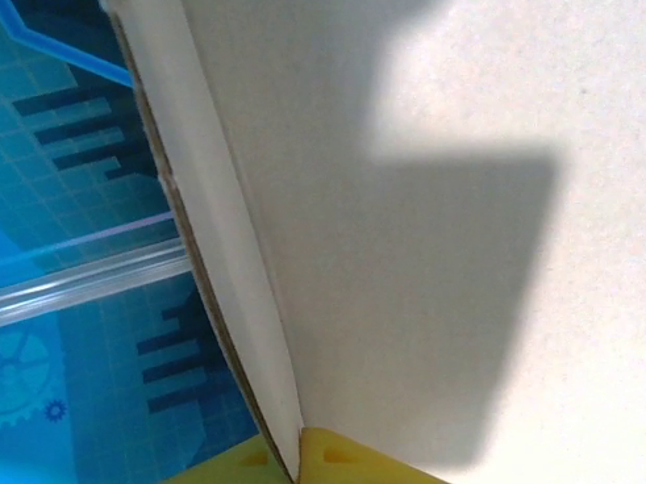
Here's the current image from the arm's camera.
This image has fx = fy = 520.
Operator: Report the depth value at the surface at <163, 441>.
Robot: 25.7 inches.
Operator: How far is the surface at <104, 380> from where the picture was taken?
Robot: 27.2 inches.
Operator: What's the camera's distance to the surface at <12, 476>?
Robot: 24.6 inches.
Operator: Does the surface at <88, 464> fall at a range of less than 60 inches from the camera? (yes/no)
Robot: Yes.
